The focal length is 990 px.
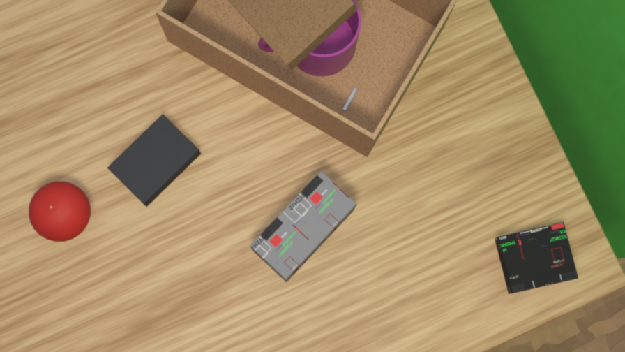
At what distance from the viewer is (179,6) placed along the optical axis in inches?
48.67

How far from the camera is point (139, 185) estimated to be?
4.045 feet

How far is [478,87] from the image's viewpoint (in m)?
1.289

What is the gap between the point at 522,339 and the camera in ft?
6.882

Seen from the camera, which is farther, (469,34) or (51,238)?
(469,34)

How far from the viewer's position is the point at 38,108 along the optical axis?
127.5cm

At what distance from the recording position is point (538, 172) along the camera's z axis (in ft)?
4.177

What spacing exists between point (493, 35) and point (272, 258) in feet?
1.375

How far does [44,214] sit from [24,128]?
0.471ft

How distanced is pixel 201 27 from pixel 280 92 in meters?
0.167

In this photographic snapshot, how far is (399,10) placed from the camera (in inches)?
51.18

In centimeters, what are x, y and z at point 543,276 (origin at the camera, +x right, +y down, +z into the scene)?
(28.5, 12.4, 122.6)

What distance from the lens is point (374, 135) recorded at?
115.5 centimetres

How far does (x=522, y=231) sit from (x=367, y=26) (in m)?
0.330

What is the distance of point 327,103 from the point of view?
1279 mm

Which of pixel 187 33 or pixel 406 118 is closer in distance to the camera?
pixel 187 33

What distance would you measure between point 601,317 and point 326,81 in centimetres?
110.1

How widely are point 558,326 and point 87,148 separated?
3.986ft

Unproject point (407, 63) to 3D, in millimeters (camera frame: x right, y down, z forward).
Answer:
(123, -146, 1289)

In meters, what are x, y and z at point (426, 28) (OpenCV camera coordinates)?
(0.149, -0.193, 1.297)
